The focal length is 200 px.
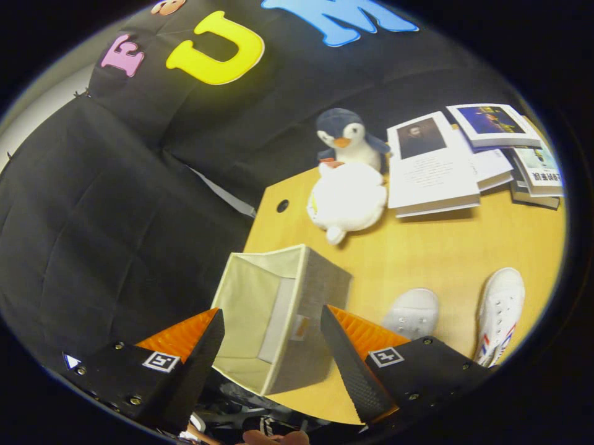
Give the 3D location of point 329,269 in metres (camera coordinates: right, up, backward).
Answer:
(0.051, -0.083, -0.302)

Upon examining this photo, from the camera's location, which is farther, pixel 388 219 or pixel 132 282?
pixel 132 282

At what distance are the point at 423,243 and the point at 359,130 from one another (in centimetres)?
27.3

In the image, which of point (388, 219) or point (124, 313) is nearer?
point (388, 219)

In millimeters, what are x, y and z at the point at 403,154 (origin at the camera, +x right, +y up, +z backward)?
(229, 166, -367)

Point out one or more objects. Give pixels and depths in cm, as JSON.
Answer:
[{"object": "white plush toy", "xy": [346, 198], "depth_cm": 37.3}, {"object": "beige fabric storage box", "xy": [275, 315], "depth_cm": 40.3}, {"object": "stuffed penguin", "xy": [348, 139], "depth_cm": 36.7}, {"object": "wooden table", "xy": [426, 247], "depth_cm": 30.8}]

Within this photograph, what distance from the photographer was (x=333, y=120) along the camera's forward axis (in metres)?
0.35

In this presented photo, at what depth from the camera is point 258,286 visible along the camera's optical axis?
40.3 cm

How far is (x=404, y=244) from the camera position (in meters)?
0.34

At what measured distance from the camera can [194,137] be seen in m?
0.76

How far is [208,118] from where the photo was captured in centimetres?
65.1

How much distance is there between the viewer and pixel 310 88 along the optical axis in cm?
47.6

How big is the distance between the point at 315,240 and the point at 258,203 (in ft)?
2.18

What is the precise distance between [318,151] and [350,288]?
53.6 centimetres

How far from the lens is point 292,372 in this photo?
0.19 meters

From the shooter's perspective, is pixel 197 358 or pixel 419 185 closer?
pixel 197 358

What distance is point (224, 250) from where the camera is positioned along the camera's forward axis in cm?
100.7

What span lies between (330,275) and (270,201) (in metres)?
0.55
